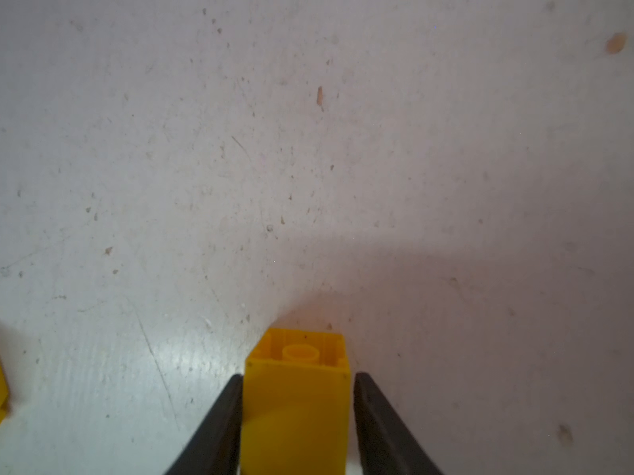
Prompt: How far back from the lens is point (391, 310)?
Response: Point (391, 310) sits about 10.9 cm away.

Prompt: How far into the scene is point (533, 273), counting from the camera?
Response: It's 10.7 cm away.

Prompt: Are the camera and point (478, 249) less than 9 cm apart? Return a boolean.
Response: False

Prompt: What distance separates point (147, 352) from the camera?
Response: It's roughly 11.1 cm from the lens.

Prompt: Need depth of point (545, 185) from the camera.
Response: 10.8 cm, roughly.

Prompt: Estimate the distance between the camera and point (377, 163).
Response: Roughly 11.0 cm from the viewpoint.

